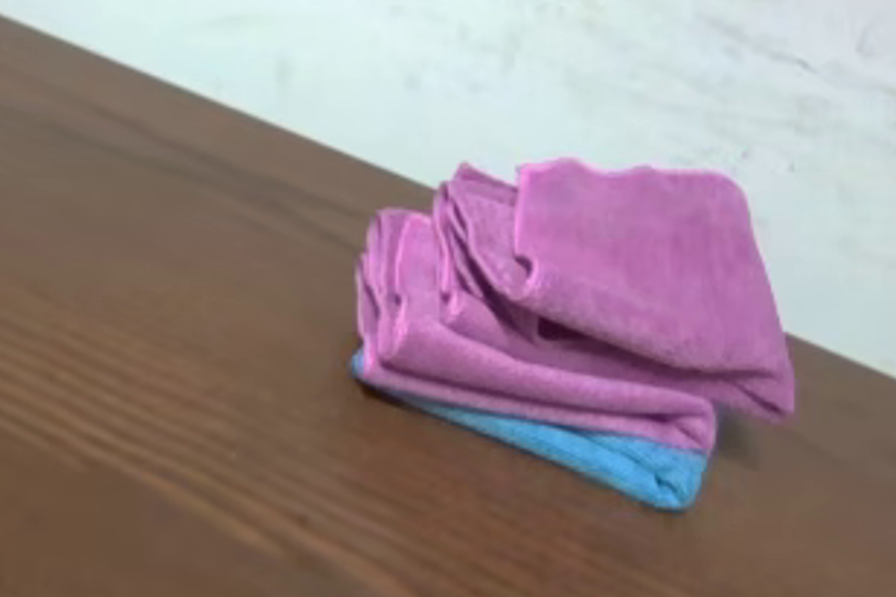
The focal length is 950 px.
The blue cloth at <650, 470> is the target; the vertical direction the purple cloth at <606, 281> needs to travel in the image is down.
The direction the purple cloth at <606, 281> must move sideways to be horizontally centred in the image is left.
